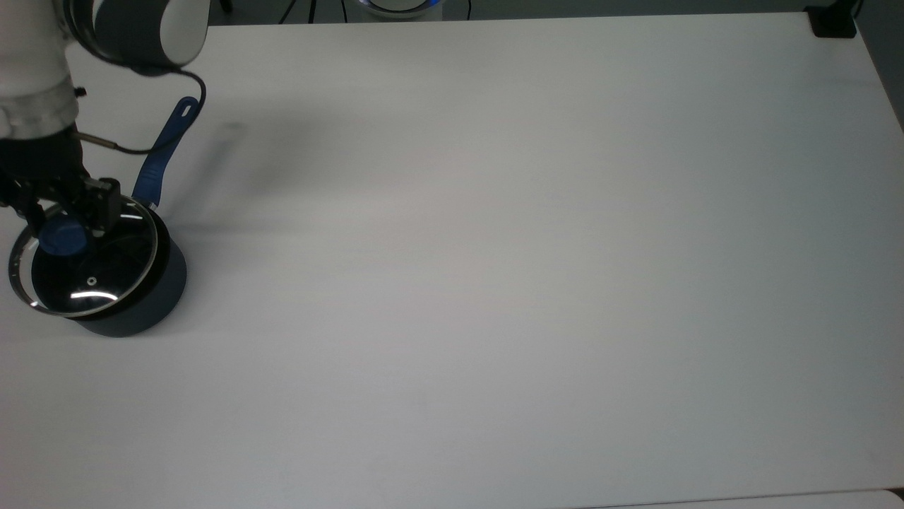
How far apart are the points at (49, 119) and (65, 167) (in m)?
0.064
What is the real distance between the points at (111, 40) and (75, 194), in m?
0.194
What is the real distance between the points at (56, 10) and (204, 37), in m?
0.123
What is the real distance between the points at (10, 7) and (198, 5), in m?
0.144
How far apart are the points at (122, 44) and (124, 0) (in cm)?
3.7
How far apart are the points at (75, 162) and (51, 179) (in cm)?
2.7
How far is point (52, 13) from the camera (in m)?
0.547
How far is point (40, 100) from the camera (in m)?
0.565
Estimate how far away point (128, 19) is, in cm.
53.6
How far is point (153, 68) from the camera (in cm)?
57.7
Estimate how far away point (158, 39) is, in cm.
55.3
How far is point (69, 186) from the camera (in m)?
0.657
